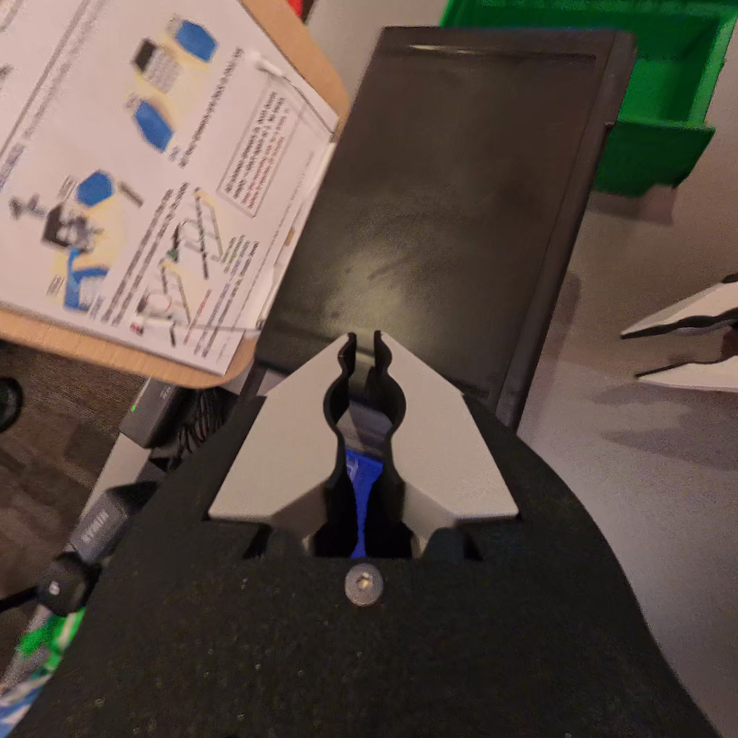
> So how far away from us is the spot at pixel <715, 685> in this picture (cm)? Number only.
28.4
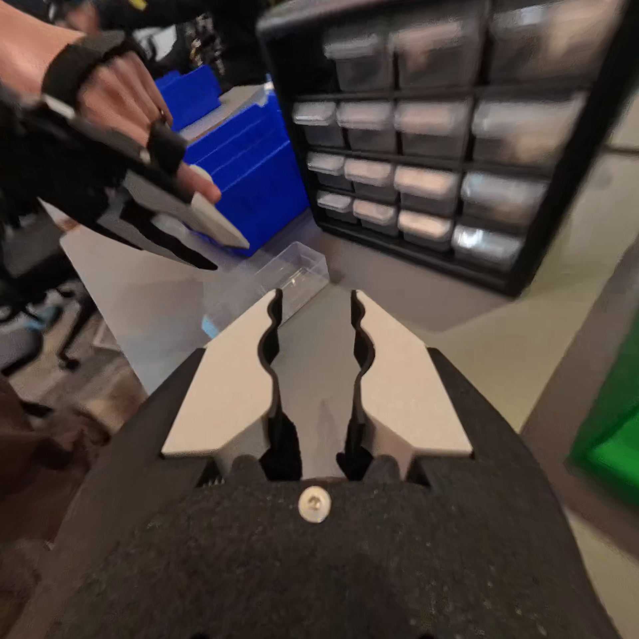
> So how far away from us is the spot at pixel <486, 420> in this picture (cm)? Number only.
6.9
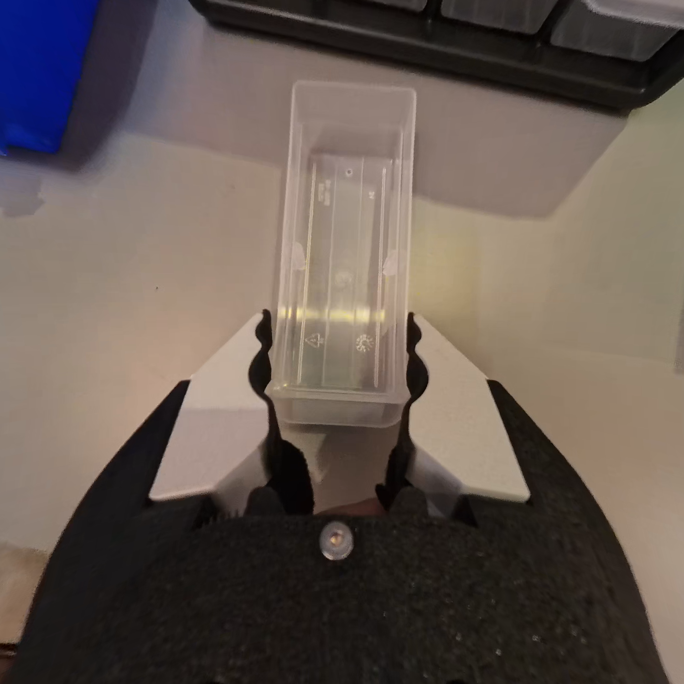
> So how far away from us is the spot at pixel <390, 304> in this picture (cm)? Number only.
16.2
